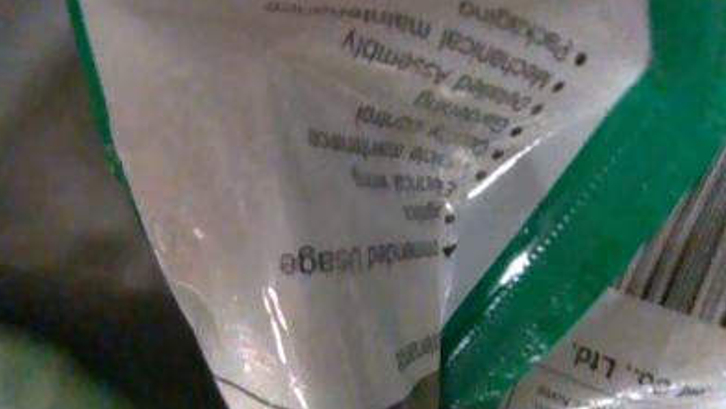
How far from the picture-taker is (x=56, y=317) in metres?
0.153

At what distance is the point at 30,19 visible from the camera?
5.23 inches

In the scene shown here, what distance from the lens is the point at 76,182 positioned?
14.4 cm

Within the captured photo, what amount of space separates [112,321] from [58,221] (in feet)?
0.092

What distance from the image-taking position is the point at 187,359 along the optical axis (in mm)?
153

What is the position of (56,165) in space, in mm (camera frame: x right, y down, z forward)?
(-72, -9, 144)

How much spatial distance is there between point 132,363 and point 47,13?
0.281 feet

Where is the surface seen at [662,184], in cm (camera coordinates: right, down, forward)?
(6.4, -0.4, 12.8)

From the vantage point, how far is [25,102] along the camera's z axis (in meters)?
0.139

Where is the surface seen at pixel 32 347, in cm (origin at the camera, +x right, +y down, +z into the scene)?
(-8.5, 3.7, 15.2)

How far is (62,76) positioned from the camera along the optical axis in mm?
139

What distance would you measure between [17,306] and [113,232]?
35 mm

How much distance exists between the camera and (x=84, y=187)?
0.144m

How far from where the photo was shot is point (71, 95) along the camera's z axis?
0.459 ft

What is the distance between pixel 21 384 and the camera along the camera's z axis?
14.7 cm

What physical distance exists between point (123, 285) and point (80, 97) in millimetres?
46
